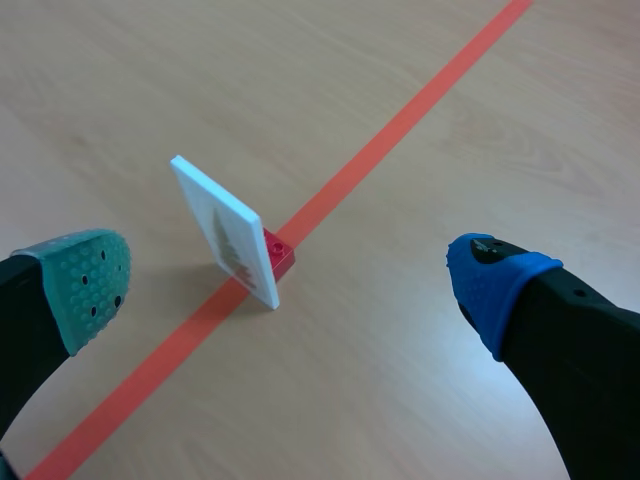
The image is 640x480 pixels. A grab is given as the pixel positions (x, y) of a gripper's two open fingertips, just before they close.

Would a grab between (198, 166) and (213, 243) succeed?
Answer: No

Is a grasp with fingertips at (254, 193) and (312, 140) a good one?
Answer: No

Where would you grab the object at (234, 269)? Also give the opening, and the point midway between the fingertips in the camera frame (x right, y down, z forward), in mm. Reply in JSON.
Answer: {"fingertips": [[188, 247], [253, 186]], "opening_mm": 48, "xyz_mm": [-55, -12, 208]}

